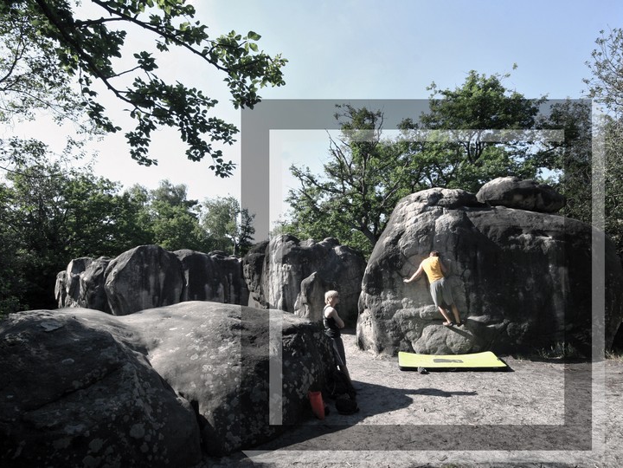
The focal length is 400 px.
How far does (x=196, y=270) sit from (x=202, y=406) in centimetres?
1470

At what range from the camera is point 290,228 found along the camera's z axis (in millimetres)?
25122

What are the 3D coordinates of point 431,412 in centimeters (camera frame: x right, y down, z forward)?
(168, 250, 562)

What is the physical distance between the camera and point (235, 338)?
5541mm

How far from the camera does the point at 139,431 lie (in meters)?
3.96

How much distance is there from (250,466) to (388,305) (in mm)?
5911

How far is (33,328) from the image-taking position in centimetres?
443

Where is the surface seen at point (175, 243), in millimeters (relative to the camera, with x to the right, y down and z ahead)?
(-12804, 851, 37832)

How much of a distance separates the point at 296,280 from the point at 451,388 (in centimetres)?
969

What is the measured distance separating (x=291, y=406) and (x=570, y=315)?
6771 millimetres

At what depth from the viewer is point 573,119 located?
2183 centimetres

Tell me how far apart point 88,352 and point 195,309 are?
215cm

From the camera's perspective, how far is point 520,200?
9.85 metres

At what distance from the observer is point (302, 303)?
1389 cm

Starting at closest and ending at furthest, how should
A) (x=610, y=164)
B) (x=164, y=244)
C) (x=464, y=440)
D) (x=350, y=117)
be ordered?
(x=464, y=440)
(x=610, y=164)
(x=350, y=117)
(x=164, y=244)

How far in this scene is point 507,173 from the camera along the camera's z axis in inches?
832

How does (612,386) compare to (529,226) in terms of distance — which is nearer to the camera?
(612,386)

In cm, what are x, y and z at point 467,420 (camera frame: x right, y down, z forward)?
(207, 247, 529)

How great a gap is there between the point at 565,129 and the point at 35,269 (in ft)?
107

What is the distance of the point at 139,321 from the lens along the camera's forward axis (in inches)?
241

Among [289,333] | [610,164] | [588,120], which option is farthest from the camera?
[588,120]

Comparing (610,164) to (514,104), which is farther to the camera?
(514,104)

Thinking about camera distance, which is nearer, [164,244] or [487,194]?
[487,194]
